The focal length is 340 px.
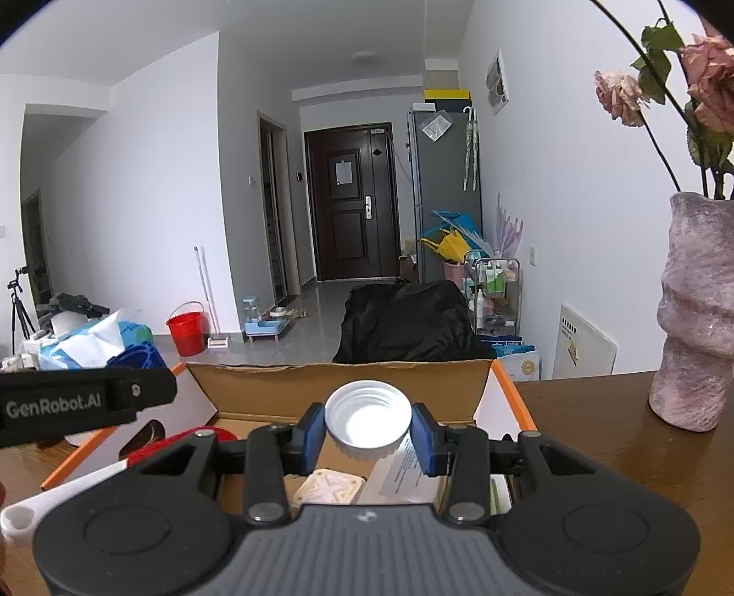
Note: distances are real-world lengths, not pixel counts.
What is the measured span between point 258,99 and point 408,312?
116.72 inches

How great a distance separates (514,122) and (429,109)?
3.821 ft

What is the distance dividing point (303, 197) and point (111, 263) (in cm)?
260.0

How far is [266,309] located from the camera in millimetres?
3248

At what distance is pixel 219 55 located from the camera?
1.900 metres

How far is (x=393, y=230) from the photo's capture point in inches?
175.27

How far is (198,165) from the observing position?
2233 millimetres

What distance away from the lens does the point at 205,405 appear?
1.144 ft

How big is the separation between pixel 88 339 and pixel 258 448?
36.0cm

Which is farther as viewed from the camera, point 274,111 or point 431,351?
point 274,111

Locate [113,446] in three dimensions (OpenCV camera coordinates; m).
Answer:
(-0.217, 0.098, 0.218)

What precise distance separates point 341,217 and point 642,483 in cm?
461.0

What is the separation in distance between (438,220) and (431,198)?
0.686 feet

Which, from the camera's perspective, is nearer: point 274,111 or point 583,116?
point 583,116

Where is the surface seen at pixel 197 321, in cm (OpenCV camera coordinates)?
(-141.3, -7.8, 258.4)

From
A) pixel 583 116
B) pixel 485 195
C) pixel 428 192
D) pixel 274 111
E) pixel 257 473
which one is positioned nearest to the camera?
pixel 257 473

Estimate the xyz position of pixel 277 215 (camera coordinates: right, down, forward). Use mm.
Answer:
(-1040, -1324, 3662)

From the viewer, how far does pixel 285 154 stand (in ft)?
11.823

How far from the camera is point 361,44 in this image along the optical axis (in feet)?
8.297

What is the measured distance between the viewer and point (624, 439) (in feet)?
0.857

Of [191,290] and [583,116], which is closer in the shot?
[583,116]

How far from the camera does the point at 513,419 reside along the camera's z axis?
23.0cm

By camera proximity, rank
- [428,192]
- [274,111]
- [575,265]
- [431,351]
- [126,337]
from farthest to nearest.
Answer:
[274,111], [428,192], [431,351], [575,265], [126,337]
